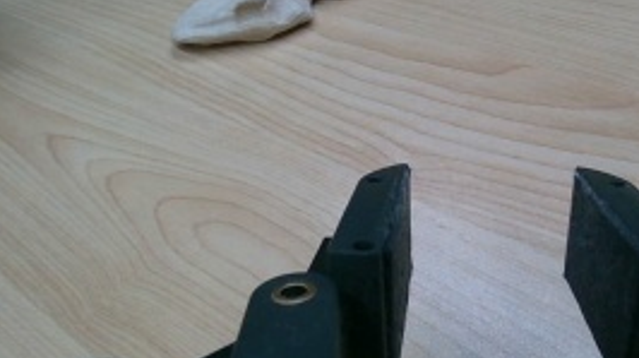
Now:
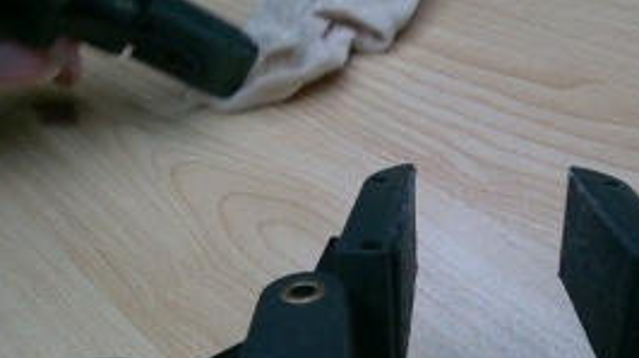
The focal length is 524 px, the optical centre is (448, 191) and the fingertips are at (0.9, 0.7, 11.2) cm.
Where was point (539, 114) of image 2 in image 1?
[469, 101]
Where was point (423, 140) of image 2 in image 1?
[357, 133]
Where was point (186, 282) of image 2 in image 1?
[120, 287]
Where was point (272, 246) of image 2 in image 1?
[207, 246]
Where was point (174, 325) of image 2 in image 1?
[108, 330]
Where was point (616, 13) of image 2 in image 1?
[545, 0]
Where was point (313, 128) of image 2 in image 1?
[247, 128]
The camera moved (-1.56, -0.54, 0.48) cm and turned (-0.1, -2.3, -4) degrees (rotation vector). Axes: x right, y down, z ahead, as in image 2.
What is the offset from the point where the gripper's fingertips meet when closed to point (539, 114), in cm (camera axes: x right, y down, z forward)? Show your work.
Same point in image 1: (469, 101)
Lens distortion: small
Corrected for the turn = (469, 101) rotated by (0.1, 2.3, 4) degrees = (496, 102)
Disparity in x = 496 - 539 = -43 px
Pixels from centre = 496 - 448 = 48 px
Depth = (focal length * move right - pixels from centre * move ahead) / disparity = (524 * (-1.56) - 48 * 0.48) / (-43) = (-817.44 - 23.04) / (-43) = -840.48 / (-43) = 19.5 cm
Right of the camera = (x - centre x) * depth / focal length = (539 - 448) * 19.5 / 524 = 3.4 cm
Down from the camera = (y - centre y) * depth / focal length = (114 - 191) * 19.5 / 524 = -2.9 cm
From the fingertips = (right, down, depth) - fingertips = (3.4, -2.9, 19.5) - (0.9, 0.7, 11.2) = (2.5, -3.6, 8.3) cm
Between the fingers? no
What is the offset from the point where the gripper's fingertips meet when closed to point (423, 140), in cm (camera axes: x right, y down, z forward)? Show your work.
Same point in image 1: (357, 133)
Lens distortion: small
Corrected for the turn = (357, 133) rotated by (0.1, 2.3, 4) degrees = (383, 127)
Disparity in x = 383 - 423 = -40 px
Pixels from centre = 383 - 448 = -65 px
Depth = (focal length * move right - pixels from centre * move ahead) / disparity = (524 * (-1.56) - (-65) * 0.48) / (-40) = (-817.44 - (-31.2)) / (-40) = -786.24 / (-40) = 19.7 cm
Right of the camera = (x - centre x) * depth / focal length = (423 - 448) * 19.7 / 524 = -0.9 cm
Down from the camera = (y - centre y) * depth / focal length = (140 - 191) * 19.7 / 524 = -1.9 cm
From the fingertips = (right, down, depth) - fingertips = (-0.9, -1.9, 19.7) - (0.9, 0.7, 11.2) = (-1.8, -2.6, 8.5) cm
Between the fingers? no
